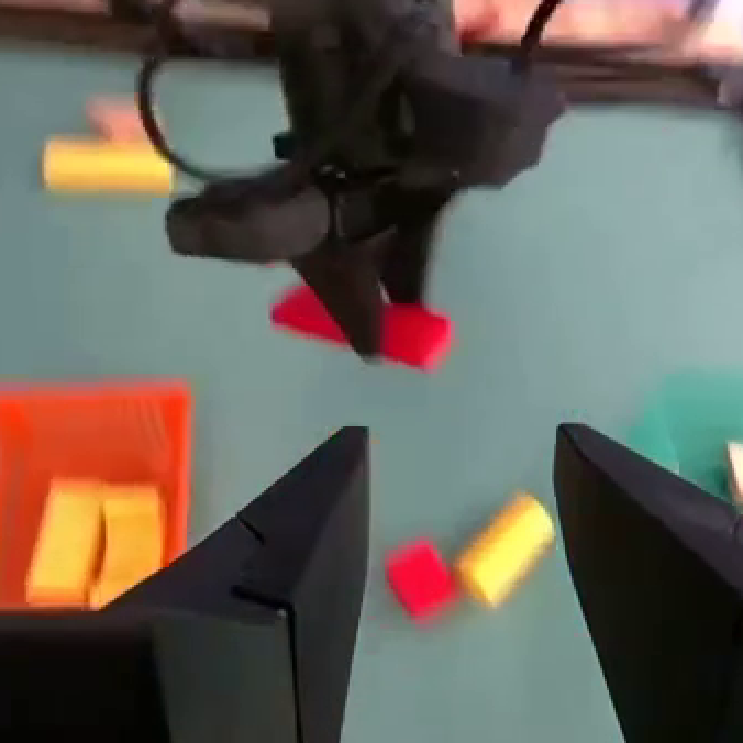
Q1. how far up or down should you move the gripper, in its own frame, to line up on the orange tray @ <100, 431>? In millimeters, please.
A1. Down 138mm

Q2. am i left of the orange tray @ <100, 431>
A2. No

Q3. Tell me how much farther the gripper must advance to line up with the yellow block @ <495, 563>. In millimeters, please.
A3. 240mm

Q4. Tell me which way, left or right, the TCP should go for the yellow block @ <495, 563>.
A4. Right

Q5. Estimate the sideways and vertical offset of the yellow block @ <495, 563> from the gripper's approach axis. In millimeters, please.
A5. Right 36mm; down 201mm

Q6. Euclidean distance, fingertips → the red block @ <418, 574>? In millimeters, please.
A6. 314mm

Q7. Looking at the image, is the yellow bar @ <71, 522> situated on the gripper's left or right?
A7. Left

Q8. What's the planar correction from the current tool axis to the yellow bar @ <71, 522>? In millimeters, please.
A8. Left 195mm; down 169mm

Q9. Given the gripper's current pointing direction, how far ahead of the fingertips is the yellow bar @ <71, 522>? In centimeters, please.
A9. 23.2cm

